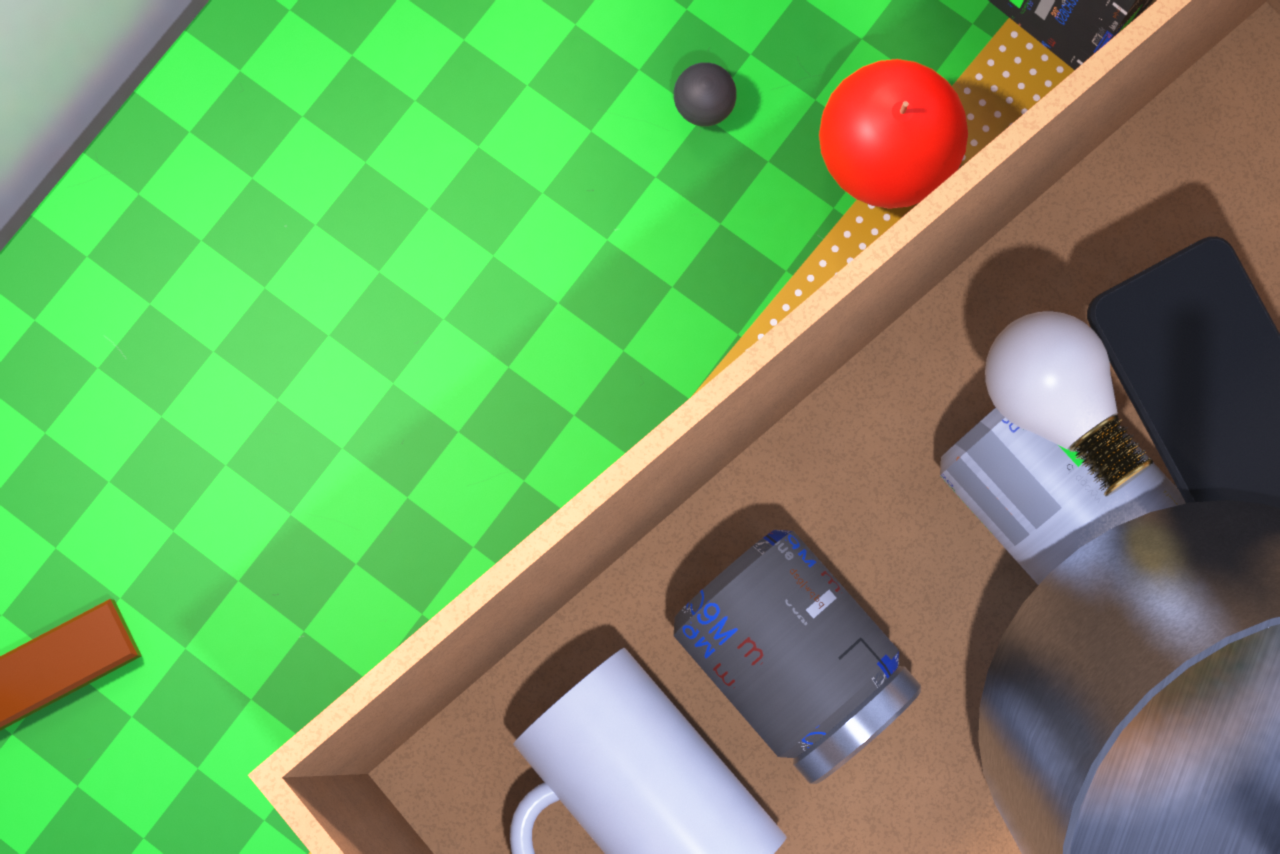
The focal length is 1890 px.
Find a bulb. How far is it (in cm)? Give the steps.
Position in the image: (1063, 393)
Endpoints: (1004, 329), (1144, 469)
Size in pixels = √((1144 − 1004)² + (469 − 329)²) = 198 px
Physical size ≈ 8.3 cm
Distance = focal length × physical size ÷ size in pixels = 1890 × 8.3 ÷ 198 = 79.2 cm
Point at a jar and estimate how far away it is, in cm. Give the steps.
Position in the image: (796, 655)
Endpoints: (723, 572), (870, 740)
Size in pixels = √((870 − 723)² + (740 − 572)²) = 223 px
Physical size ≈ 9.6 cm
Distance = focal length × physical size ÷ size in pixels = 1890 × 9.6 ÷ 223 = 81.4 cm
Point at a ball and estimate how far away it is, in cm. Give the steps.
Position in the image: (705, 94)
Endpoints: (682, 72), (727, 116)
Size in pixels = √((727 − 682)² + (116 − 72)²) = 63 px
Physical size ≈ 3.0 cm
Distance = focal length × physical size ÷ size in pixels = 1890 × 3.0 ÷ 63 = 90.0 cm
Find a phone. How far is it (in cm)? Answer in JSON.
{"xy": [1200, 370], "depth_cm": 82.7}
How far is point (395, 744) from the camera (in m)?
0.863
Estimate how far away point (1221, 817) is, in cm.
85.2
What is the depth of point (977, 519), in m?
0.904
